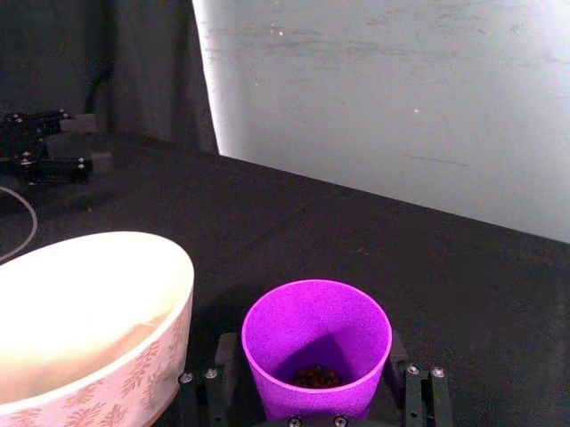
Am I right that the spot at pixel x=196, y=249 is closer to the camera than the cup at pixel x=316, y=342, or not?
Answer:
No
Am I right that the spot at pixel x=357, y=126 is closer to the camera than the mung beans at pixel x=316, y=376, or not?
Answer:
No
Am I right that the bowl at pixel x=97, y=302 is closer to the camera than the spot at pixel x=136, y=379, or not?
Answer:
No
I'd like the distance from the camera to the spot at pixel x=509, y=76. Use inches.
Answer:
21.9 in
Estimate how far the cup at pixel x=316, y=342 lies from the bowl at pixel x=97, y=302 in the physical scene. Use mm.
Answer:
171 mm
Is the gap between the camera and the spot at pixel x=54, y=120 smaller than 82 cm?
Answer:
Yes
